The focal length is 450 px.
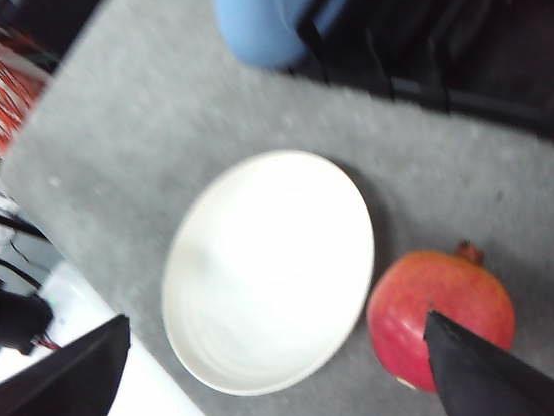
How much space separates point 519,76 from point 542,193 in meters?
0.092

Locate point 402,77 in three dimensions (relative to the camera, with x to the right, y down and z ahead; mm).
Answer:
(101, -105, 368)

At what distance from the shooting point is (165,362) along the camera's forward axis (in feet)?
1.342

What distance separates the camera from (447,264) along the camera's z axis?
9.78 inches

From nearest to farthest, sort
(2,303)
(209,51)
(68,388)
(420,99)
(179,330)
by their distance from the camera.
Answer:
(68,388) → (420,99) → (179,330) → (2,303) → (209,51)

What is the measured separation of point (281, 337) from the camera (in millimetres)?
350

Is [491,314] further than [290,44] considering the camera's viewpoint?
No

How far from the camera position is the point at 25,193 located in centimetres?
68.1

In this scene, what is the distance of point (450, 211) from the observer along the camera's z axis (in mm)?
322

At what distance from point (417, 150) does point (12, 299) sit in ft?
1.444

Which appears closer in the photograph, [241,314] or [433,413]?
[433,413]

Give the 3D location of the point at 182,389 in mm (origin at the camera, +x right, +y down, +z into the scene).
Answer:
(-81, 156, 387)

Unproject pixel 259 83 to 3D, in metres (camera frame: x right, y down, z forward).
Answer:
(-0.018, -0.134, 0.492)

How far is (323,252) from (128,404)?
0.234 metres

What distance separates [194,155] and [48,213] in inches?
10.27

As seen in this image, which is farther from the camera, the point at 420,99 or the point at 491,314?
the point at 420,99

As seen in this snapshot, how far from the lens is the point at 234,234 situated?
0.421 metres

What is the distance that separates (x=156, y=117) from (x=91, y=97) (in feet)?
0.587

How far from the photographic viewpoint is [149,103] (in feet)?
1.948

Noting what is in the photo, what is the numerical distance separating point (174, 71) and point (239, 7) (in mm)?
279

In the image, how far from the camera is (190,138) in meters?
0.518

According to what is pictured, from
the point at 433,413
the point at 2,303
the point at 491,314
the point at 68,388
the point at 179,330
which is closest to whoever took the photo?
the point at 68,388

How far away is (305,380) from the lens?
13.02 inches
